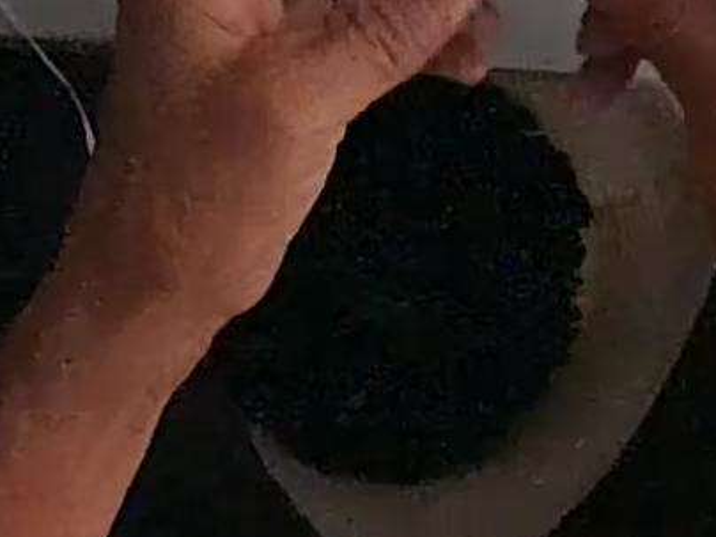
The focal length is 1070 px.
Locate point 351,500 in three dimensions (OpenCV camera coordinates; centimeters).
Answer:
(-0.1, 10.3, 50.0)

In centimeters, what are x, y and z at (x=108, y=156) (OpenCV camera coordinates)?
(-5.2, -2.4, 22.9)

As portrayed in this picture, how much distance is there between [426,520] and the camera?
19.88 inches

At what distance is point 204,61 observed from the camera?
21.7 centimetres

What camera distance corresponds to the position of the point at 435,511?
0.506 m

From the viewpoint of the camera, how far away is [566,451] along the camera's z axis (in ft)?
1.664

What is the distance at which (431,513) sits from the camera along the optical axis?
50.6 centimetres

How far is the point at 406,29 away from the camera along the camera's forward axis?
0.222 meters

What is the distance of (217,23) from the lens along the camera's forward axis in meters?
0.215

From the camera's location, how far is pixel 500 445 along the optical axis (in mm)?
509

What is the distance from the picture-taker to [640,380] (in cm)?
50.1
